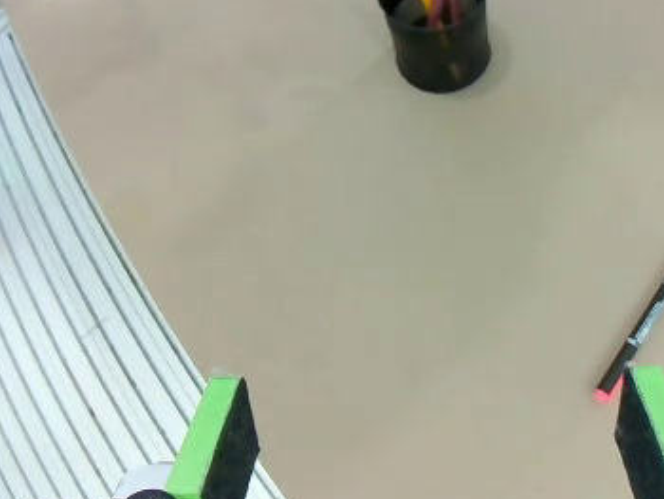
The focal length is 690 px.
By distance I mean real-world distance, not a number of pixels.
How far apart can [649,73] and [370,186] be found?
0.254 m

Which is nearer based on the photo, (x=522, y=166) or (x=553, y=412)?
(x=553, y=412)

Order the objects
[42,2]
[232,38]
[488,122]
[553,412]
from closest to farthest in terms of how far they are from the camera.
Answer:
[553,412], [488,122], [232,38], [42,2]

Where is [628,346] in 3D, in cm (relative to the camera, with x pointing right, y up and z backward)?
(21.1, -7.3, -46.2)

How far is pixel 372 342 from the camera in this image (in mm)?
518

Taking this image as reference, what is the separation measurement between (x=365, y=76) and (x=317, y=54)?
0.171ft

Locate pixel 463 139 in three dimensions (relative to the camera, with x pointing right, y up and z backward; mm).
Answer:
(105, 88, -543)

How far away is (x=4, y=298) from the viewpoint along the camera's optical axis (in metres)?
0.769

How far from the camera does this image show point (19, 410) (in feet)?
2.381

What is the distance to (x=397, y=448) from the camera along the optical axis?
493mm

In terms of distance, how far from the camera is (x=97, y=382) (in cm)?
71.1

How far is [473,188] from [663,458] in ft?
1.449

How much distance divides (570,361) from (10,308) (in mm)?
625

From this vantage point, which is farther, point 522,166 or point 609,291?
point 522,166

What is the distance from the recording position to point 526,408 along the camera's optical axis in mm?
478

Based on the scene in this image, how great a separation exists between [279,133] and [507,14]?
225 mm

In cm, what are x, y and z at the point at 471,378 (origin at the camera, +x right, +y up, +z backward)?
(10.0, -9.6, -49.3)

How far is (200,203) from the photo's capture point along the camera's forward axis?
1.918ft

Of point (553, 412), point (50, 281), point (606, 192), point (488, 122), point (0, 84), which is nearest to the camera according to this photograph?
point (553, 412)

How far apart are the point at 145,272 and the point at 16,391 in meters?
0.295

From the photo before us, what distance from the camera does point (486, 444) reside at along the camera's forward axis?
0.478 meters

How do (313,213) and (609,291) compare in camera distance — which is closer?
(609,291)

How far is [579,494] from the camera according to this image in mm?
452
